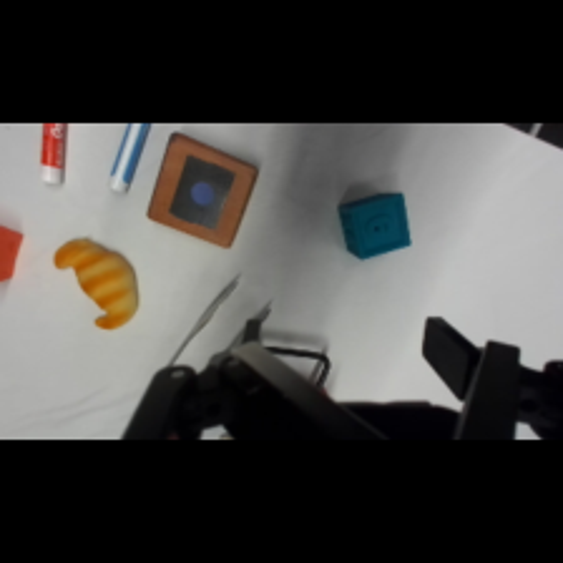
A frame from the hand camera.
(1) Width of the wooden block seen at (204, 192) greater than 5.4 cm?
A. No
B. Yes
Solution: B
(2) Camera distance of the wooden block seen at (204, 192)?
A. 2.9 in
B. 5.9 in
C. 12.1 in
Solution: C
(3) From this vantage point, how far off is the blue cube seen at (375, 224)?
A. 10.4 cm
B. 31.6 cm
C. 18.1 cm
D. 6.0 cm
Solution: B
